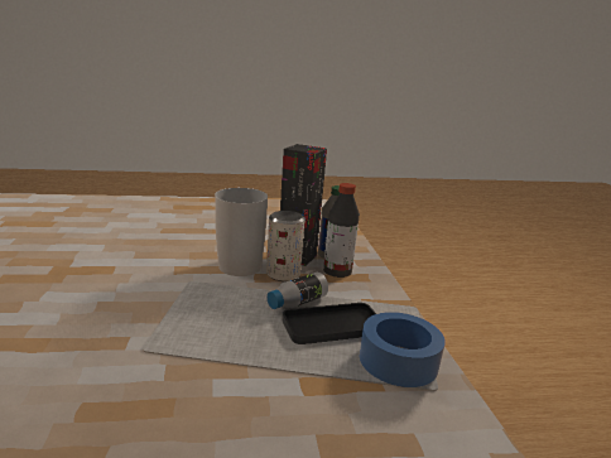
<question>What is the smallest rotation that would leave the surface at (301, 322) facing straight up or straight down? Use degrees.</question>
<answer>0</answer>
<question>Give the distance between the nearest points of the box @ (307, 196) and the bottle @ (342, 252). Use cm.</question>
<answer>3</answer>
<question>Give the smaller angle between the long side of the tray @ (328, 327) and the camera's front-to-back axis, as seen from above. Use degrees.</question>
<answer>70</answer>
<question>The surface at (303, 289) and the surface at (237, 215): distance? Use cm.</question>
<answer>18</answer>
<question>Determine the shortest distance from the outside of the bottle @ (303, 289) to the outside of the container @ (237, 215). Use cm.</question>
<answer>11</answer>
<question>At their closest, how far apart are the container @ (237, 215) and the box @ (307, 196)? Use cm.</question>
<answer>4</answer>
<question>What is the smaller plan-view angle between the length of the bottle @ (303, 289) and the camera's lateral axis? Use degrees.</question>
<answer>41</answer>
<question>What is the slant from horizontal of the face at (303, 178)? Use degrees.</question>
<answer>90</answer>
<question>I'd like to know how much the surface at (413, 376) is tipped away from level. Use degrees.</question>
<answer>90</answer>
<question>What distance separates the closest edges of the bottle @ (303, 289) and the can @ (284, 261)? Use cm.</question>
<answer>5</answer>
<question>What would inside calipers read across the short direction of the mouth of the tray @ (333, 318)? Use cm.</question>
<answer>7</answer>
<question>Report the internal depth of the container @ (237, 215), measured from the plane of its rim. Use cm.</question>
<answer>15</answer>
